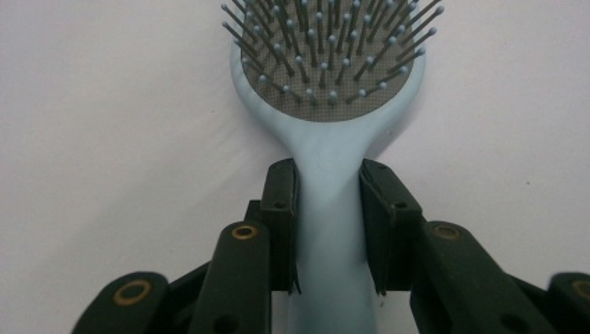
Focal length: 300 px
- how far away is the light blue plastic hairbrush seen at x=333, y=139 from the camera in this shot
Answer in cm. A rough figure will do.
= 9
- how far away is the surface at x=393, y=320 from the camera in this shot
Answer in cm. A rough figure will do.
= 10
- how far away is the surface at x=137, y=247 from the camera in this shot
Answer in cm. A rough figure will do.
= 11
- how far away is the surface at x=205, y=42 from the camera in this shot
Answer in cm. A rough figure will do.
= 13
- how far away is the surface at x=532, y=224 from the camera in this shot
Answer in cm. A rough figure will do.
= 11
